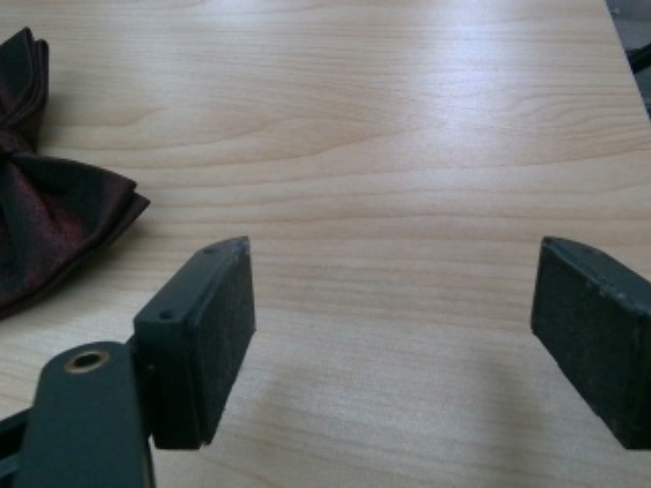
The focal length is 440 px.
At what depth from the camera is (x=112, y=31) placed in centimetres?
23.3

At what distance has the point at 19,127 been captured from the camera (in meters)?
0.170

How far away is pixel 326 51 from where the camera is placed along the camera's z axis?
0.208 m

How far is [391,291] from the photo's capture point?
0.428ft

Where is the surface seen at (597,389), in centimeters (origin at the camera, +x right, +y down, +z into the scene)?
(4.8, 2.6, 7.4)

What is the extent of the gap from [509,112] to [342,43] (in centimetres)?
8.7

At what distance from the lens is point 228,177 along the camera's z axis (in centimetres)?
16.3

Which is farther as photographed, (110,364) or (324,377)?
(324,377)

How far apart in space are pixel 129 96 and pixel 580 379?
0.199 metres

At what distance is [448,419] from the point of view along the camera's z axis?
0.108 metres

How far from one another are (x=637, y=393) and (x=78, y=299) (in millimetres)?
143

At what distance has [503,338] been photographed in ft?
0.391

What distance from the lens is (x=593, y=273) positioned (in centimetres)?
7.6

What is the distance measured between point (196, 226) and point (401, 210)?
6.9 centimetres

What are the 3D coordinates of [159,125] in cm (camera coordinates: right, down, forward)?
(-6.7, -4.8, 18.4)

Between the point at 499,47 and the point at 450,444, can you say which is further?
the point at 499,47

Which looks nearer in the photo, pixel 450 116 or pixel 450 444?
pixel 450 444

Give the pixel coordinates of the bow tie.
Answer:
[17, 184]
